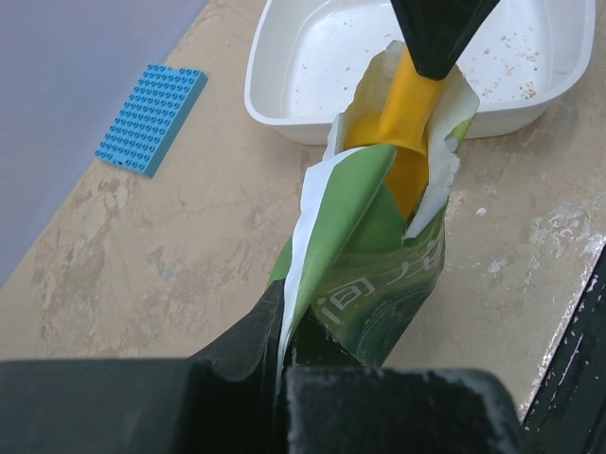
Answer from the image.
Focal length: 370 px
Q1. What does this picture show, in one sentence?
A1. A green and white bag is held over a beige surface while a yellow tool is pushed into its open top, with a white tray and a blue studded block nearby.

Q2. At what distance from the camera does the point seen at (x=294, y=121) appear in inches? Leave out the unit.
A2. 15.9

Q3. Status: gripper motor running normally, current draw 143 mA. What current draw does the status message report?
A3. The status message reports a current draw of 143 mA.

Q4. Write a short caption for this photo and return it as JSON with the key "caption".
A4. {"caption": "A black gripper holds open a green and white bag with a yellow scoop-like tool inside it"}

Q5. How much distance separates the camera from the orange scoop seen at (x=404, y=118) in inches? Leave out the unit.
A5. 6.4

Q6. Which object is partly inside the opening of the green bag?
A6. The yellow scoop-like tool

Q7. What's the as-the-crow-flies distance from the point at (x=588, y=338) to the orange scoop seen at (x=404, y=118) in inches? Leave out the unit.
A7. 11.2

